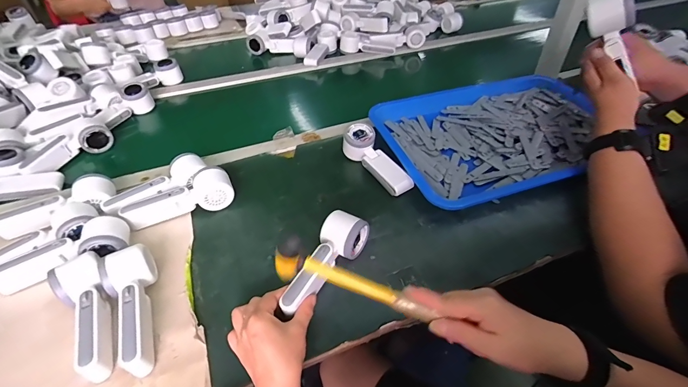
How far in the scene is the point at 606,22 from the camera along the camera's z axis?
538 millimetres

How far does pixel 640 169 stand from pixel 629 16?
0.733ft

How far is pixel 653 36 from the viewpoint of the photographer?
916mm

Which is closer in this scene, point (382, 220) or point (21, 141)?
point (382, 220)

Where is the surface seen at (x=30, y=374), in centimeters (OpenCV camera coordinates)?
(-36.0, 20.9, 39.0)

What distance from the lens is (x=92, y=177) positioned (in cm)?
54.9

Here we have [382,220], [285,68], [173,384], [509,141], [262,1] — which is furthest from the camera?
[262,1]

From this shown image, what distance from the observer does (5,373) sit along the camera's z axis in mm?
394

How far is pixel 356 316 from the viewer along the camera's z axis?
433 mm

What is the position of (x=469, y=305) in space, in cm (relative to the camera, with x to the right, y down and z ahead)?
(12.1, 10.8, 32.7)

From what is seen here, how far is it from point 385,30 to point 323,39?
7.54 inches

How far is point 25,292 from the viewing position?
0.467 metres

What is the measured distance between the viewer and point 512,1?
56.24 inches

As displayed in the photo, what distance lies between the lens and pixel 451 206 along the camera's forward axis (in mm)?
528

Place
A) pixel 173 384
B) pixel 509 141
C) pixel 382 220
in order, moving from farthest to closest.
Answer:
1. pixel 509 141
2. pixel 382 220
3. pixel 173 384

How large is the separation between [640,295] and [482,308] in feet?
0.894

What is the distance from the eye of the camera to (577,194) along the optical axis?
1.751ft

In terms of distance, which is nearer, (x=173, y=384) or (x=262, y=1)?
(x=173, y=384)

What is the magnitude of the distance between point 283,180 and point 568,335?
468 millimetres

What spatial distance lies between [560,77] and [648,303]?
0.670 metres

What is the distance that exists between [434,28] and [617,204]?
2.961ft

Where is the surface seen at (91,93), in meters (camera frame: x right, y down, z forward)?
(-0.577, -0.228, 0.777)

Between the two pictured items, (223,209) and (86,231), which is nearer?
(86,231)
